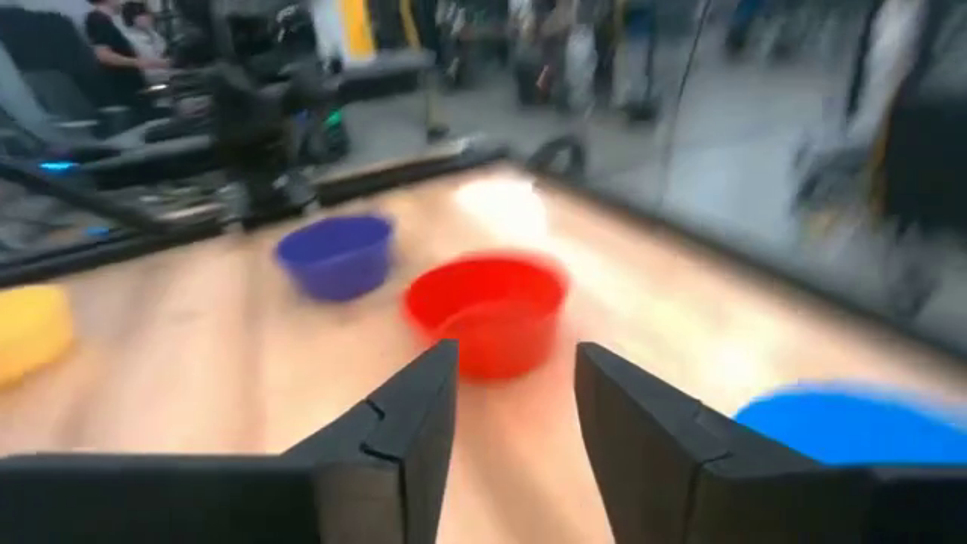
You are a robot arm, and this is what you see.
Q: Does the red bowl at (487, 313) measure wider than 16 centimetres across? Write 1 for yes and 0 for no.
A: 0
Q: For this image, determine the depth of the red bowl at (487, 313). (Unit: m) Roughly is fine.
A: It's 0.40 metres away.
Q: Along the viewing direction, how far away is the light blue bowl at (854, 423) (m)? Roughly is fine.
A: I'd say 0.23 metres.
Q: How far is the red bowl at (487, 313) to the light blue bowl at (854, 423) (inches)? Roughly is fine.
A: Best guess: 10 inches.
